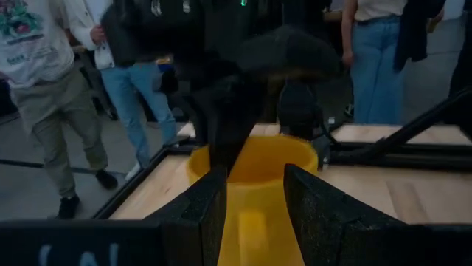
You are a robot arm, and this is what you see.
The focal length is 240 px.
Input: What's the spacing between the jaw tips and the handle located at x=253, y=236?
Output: 3.4 cm
